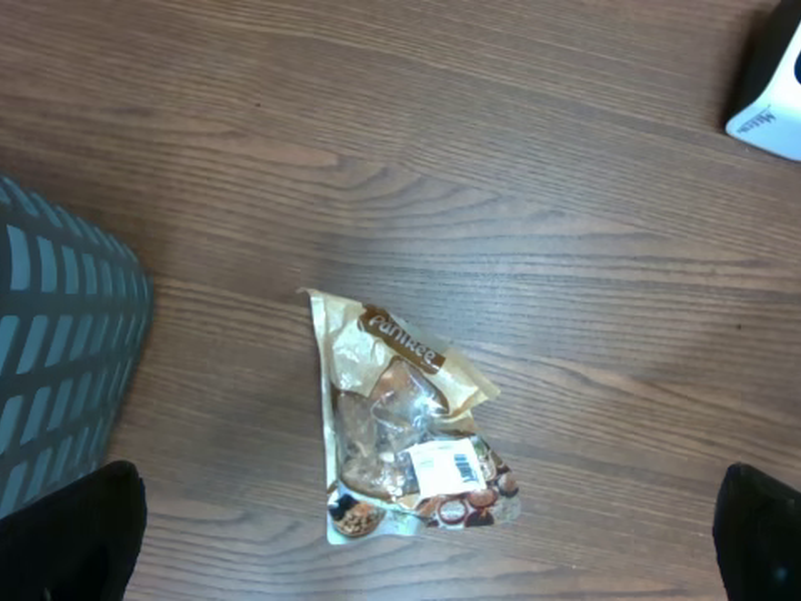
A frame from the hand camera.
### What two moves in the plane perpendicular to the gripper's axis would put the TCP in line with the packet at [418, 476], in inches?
Move the gripper 0.2 in to the left and 9.2 in down.

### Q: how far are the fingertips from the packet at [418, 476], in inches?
About 13.4 in straight-line.

